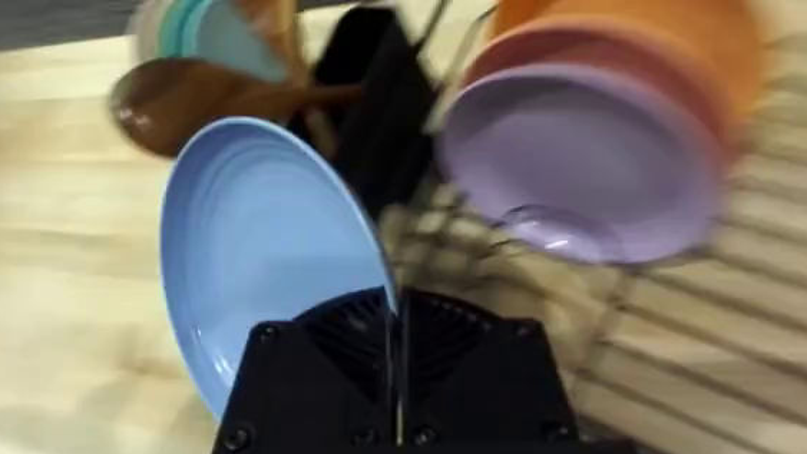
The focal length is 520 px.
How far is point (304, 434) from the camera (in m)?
0.124
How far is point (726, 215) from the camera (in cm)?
40.0
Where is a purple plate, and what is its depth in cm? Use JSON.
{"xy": [579, 162], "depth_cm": 34.1}
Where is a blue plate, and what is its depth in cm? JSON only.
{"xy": [271, 245], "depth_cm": 23.2}
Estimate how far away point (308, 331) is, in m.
0.164
